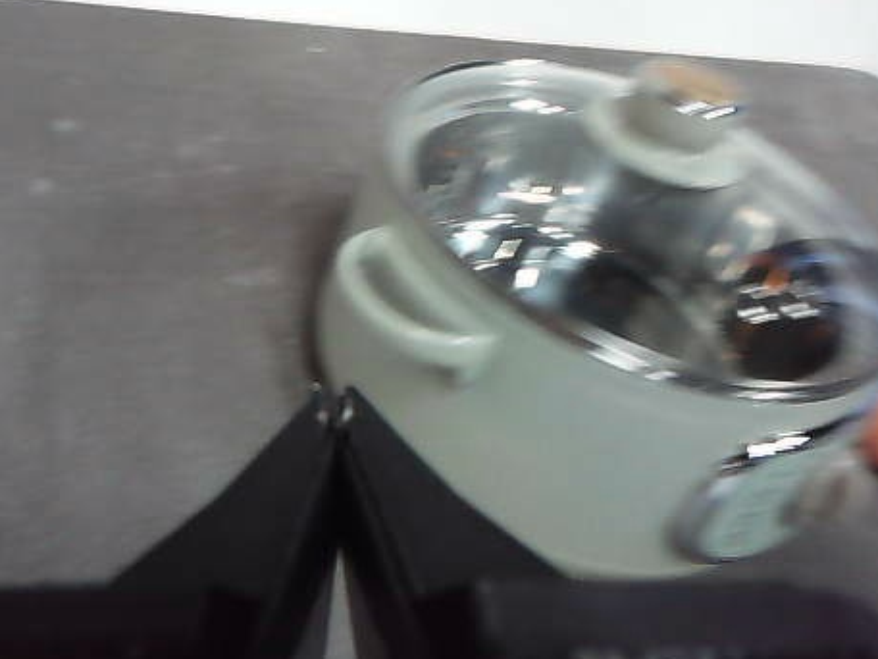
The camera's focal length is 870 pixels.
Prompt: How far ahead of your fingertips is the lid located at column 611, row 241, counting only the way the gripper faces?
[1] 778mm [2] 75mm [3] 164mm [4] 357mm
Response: 4

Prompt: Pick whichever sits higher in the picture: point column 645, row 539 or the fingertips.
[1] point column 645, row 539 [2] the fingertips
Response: 2

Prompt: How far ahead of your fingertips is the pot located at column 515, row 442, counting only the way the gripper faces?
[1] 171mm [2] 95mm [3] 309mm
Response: 1

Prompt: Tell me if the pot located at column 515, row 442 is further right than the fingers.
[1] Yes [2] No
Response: 1

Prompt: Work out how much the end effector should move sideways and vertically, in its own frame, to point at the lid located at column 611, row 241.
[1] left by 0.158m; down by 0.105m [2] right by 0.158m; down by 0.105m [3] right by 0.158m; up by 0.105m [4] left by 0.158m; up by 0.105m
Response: 2

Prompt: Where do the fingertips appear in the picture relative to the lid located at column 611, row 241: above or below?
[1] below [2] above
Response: 1

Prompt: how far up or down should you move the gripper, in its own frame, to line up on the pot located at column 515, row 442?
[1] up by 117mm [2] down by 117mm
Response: 2

